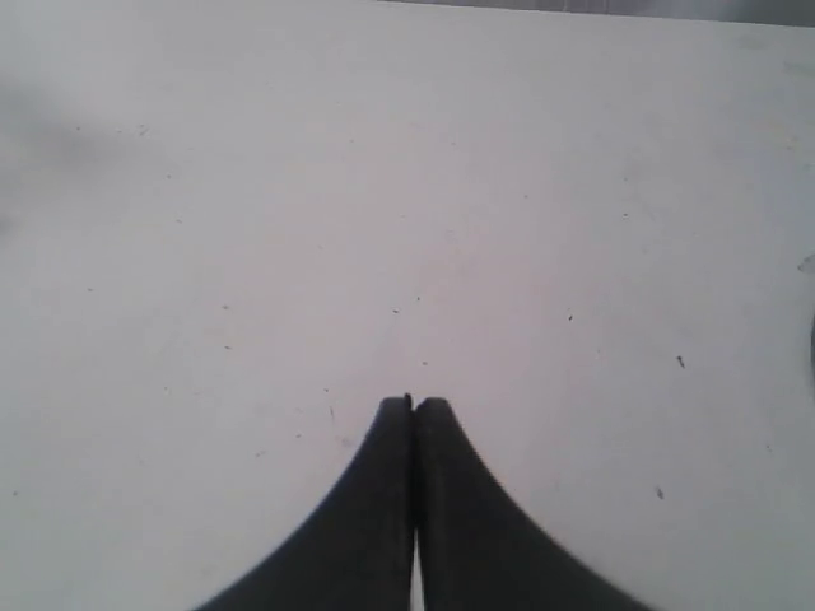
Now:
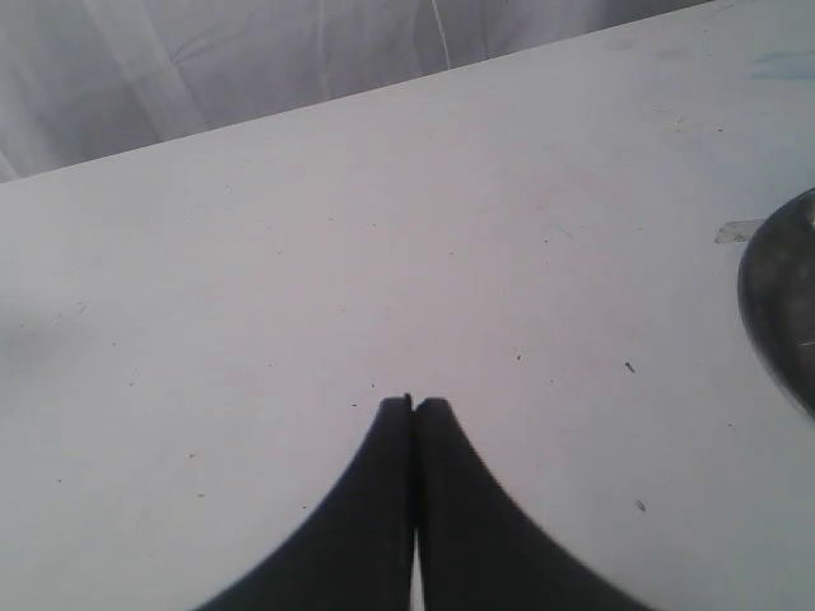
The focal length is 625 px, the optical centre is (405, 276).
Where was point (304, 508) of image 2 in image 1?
[327, 392]
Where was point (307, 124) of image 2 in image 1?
[405, 21]
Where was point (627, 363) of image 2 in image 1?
[679, 357]
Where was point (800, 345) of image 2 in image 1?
out of view
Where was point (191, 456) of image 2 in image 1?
[224, 308]
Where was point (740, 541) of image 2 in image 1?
[749, 558]
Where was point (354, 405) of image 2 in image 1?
[395, 312]
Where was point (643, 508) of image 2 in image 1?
[661, 496]
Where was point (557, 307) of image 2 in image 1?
[620, 283]
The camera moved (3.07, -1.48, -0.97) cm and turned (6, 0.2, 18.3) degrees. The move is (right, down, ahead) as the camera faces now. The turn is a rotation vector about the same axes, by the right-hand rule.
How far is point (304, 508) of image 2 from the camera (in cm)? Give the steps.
Match in image 1: (327, 392)
Lens distortion: small
Corrected for the turn = (327, 392) rotated by (-6, -0.2, -18.3) degrees = (375, 480)
Disparity in x = 375 − 304 = 71 px
Pixels from centre = 375 − 405 = -30 px
Depth = (focal length × move right − pixels from centre × move ahead) ÷ disparity = (625 × 3.07 − (-30) × (-0.97)) ÷ 71 = (1918.75 − 29.1) ÷ 71 = 1889.65 ÷ 71 = 26.6 cm
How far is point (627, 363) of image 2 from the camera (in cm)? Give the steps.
Match in image 1: (679, 357)
Lens distortion: small
Corrected for the turn = (679, 357) rotated by (-6, -0.2, -18.3) degrees = (702, 332)
Disparity in x = 702 − 627 = 75 px
Pixels from centre = 702 − 405 = 297 px
Depth = (focal length × move right − pixels from centre × move ahead) ÷ disparity = (625 × 3.07 − 297 × (-0.97)) ÷ 75 = (1918.75 − (-288.09)) ÷ 75 = 2206.84 ÷ 75 = 29.4 cm
